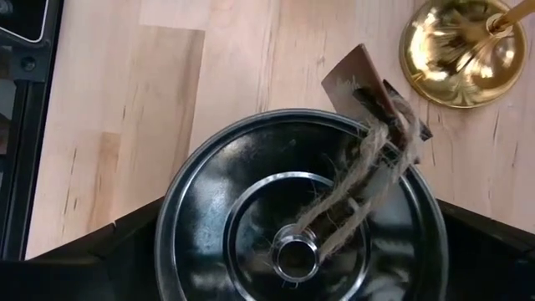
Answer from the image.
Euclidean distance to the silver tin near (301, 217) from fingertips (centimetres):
3.1
